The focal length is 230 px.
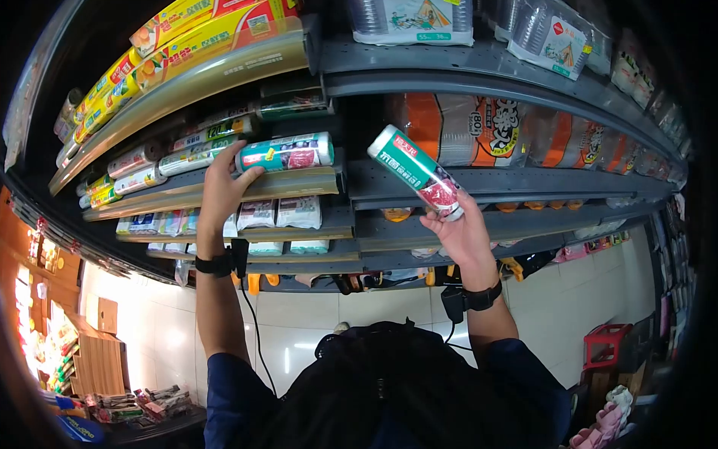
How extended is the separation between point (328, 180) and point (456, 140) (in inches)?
9.91

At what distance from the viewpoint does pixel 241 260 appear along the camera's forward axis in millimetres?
381

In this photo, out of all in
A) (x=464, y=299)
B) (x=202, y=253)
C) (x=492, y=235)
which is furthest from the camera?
(x=492, y=235)

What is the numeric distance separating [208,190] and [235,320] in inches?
8.82

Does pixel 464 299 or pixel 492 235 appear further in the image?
pixel 492 235

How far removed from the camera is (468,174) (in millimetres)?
473

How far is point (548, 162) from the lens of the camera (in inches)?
16.83

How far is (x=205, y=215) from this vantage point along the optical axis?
305 mm

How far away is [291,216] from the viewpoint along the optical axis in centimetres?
59.5

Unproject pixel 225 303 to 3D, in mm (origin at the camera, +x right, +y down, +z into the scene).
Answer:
(-218, 133, 325)

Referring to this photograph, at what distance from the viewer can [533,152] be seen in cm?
43.6

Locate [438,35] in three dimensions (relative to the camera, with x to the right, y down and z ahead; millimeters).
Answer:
(101, -229, 203)

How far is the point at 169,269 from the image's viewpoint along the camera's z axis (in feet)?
3.950

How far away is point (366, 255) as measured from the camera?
0.999 metres

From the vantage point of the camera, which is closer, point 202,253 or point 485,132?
point 202,253

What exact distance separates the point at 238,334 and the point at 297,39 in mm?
437

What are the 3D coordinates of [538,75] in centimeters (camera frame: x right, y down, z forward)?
(26.2, -20.8, 20.6)

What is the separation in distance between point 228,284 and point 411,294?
1.187 m

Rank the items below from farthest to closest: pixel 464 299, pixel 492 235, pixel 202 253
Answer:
pixel 492 235 → pixel 464 299 → pixel 202 253

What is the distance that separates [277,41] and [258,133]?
1.022 feet

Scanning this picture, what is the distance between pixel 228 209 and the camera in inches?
12.79

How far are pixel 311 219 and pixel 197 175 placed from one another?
0.311 metres
